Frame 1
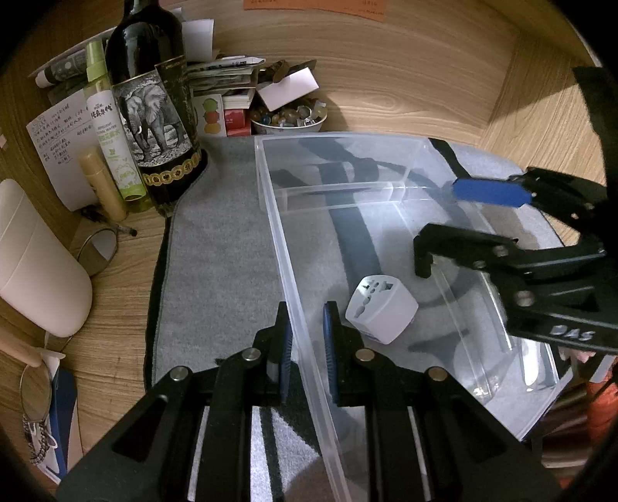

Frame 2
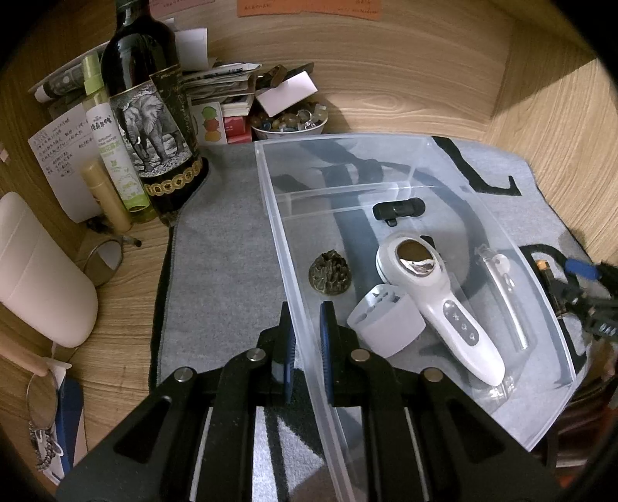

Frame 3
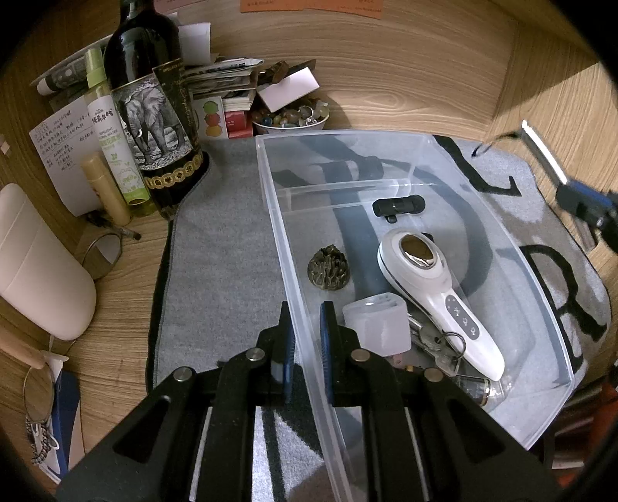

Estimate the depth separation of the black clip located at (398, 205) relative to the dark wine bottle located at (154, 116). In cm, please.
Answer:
~6.8cm.
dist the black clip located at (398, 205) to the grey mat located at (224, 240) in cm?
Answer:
~16.2cm.
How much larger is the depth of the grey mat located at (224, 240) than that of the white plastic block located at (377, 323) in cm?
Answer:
~7.7cm.
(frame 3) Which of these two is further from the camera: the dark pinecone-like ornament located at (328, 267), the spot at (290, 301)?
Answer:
The dark pinecone-like ornament located at (328, 267).
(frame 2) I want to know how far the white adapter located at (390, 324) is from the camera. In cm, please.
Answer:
~12.7cm.
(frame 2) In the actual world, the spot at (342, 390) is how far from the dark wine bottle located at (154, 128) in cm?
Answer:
~21.1cm.
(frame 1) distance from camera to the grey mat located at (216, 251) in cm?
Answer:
~19.9cm.
